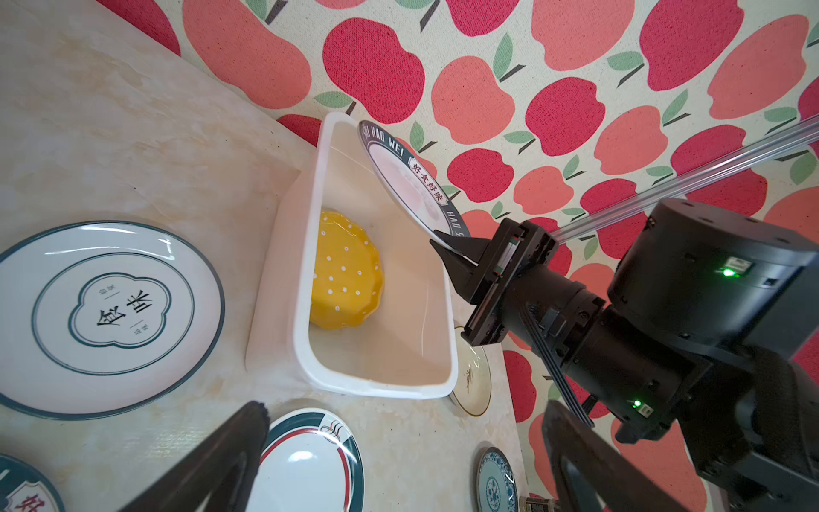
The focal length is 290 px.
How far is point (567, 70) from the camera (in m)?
0.52
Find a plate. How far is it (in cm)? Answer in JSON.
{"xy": [112, 312], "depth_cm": 28.9}
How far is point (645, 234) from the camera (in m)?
0.15
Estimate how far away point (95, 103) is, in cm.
34.5
